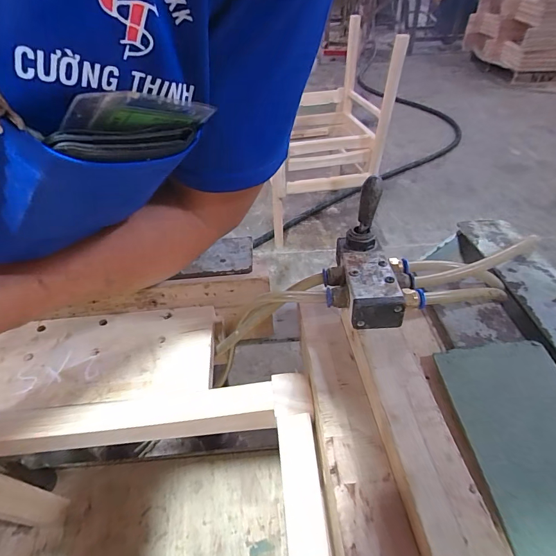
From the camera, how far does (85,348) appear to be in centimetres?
38.2

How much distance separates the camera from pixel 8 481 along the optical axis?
0.506 metres

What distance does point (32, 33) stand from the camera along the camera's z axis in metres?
0.142

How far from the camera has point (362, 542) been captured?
0.657ft

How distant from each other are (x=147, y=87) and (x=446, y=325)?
0.963 ft

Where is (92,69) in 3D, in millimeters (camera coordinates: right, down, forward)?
(-82, -92, 161)

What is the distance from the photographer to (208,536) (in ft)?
1.971

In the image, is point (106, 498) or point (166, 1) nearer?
point (166, 1)

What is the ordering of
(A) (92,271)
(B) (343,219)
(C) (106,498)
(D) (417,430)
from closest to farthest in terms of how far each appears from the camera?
(D) (417,430) < (A) (92,271) < (C) (106,498) < (B) (343,219)

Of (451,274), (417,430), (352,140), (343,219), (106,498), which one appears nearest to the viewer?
(417,430)

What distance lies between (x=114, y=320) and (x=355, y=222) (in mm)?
1570

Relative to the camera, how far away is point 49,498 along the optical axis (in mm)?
575

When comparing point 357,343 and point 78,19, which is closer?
point 78,19

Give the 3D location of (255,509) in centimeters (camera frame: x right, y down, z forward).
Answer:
(-3.8, 39.5, 62.5)

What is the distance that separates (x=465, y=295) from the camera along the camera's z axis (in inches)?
12.79

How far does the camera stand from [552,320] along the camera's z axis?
0.327 meters

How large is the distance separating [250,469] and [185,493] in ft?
0.391

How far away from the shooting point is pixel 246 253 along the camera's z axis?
41.9 cm

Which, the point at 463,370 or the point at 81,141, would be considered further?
the point at 463,370

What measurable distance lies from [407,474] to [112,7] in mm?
270

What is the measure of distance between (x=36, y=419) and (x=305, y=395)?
0.236 m

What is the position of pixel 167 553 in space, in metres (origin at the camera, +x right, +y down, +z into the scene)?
(-0.177, 0.443, 0.588)

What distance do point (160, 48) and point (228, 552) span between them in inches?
26.98
